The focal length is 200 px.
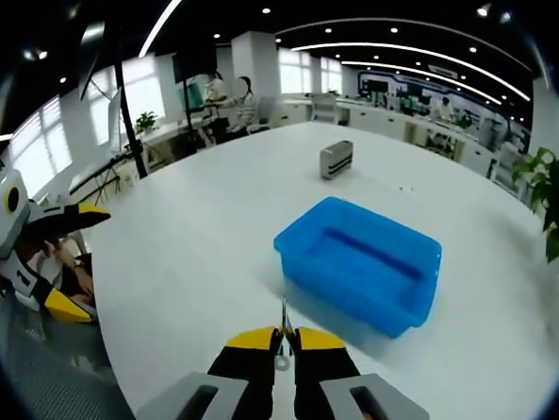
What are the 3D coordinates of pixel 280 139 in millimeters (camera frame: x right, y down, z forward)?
(3, -279, 752)

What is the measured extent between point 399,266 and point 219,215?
29.6 cm

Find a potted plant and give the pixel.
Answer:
(555, 193)

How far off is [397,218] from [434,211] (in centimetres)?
11.0

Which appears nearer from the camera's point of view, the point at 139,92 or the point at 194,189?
the point at 194,189

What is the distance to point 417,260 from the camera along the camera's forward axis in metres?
0.202

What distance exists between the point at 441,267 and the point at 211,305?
1.025ft

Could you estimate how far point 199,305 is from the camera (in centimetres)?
19.6

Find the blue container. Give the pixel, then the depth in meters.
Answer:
[362, 263], 0.231 meters

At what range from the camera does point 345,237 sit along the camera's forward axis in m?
0.267

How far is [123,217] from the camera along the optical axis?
375mm

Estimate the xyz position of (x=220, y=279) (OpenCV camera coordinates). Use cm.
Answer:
(-7.4, 8.4, 22.7)

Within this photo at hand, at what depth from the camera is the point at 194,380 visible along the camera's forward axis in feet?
0.141

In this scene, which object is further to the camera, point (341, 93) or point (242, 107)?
point (341, 93)

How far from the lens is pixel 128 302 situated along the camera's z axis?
7.55 inches

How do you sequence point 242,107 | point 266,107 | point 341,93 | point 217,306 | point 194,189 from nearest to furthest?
point 217,306 → point 194,189 → point 242,107 → point 266,107 → point 341,93

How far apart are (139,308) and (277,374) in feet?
0.624

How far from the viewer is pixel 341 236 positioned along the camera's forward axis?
0.270 meters

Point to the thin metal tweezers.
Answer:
(284, 319)

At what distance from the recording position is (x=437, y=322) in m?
0.146
